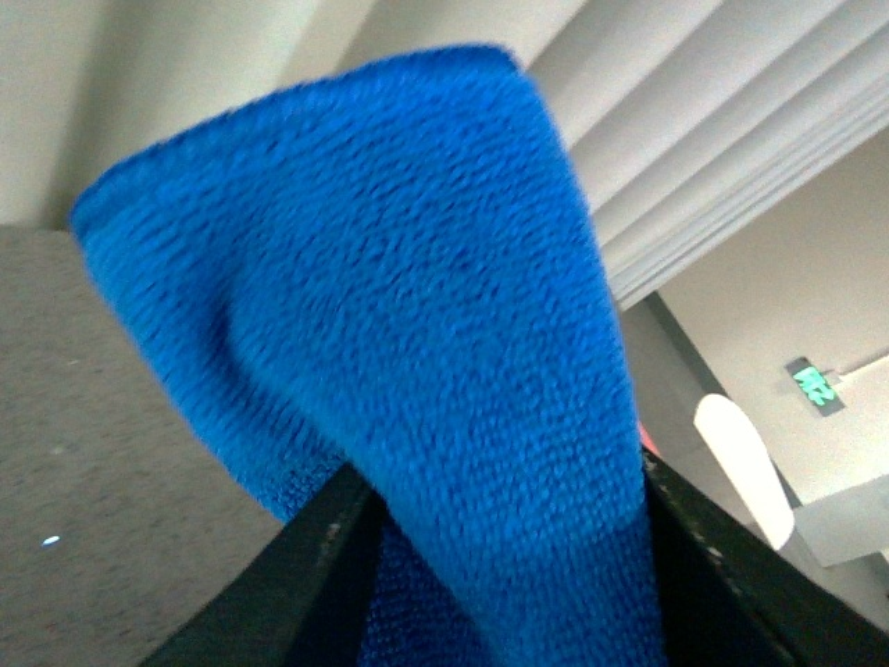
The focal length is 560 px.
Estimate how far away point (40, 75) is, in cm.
31.0
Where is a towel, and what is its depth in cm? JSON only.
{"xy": [350, 270], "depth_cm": 7.7}
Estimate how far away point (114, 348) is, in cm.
39.2
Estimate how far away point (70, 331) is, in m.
0.379
